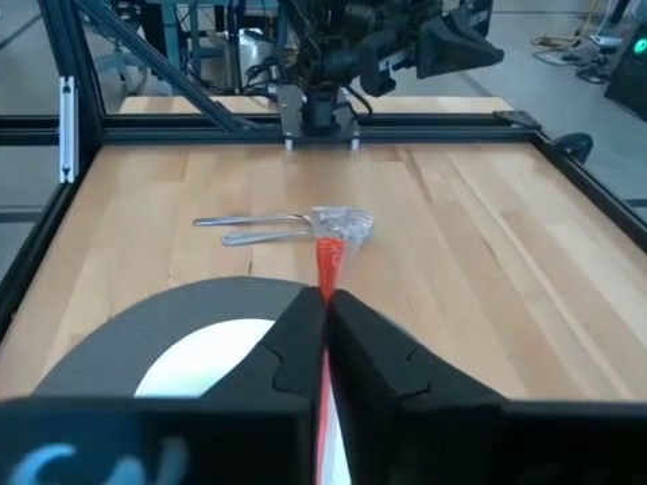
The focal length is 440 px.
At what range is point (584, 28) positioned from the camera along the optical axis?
3819 millimetres

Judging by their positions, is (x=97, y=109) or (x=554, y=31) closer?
(x=97, y=109)

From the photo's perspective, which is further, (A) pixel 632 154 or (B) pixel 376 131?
(A) pixel 632 154

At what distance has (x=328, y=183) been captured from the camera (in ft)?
2.213

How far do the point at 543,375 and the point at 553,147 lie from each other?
460 millimetres

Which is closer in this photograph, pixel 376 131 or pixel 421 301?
pixel 421 301

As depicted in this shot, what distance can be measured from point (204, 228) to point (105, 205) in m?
0.162

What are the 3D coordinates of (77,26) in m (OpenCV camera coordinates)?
(-0.327, -0.288, 0.549)

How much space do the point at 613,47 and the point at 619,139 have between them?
1.389 metres

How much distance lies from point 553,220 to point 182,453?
67.4 centimetres

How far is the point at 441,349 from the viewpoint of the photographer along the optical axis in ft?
1.452

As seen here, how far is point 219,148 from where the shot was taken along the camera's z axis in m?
0.749

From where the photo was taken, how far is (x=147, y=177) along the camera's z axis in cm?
66.9

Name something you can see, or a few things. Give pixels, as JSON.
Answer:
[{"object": "red straw", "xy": [326, 270]}]

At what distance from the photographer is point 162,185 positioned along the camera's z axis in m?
0.653

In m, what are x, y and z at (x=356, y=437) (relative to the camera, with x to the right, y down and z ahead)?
(0.006, 0.037, 0.084)

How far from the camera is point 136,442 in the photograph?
33 mm

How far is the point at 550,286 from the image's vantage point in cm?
52.2
